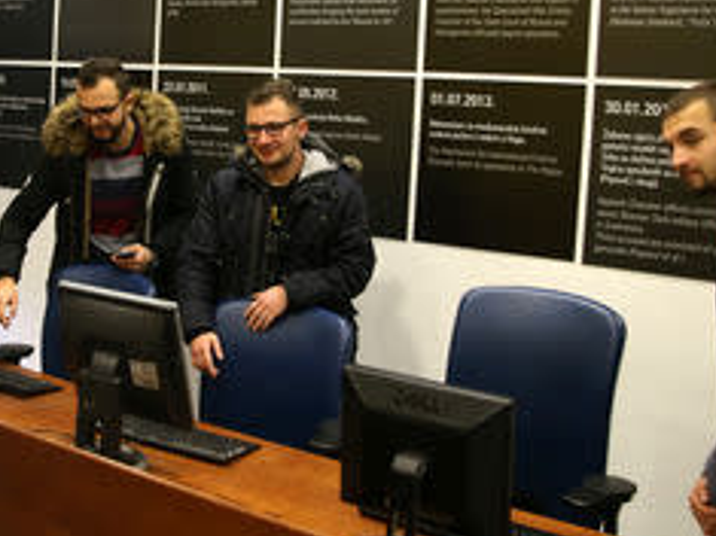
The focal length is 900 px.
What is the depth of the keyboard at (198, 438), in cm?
229.7
